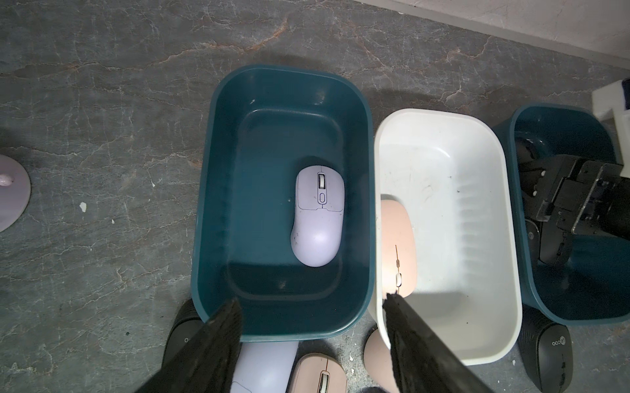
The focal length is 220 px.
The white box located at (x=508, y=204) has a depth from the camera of 9.6 inches.
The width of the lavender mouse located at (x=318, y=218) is 2.1 inches.
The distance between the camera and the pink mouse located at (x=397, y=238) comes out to 10.2 inches.
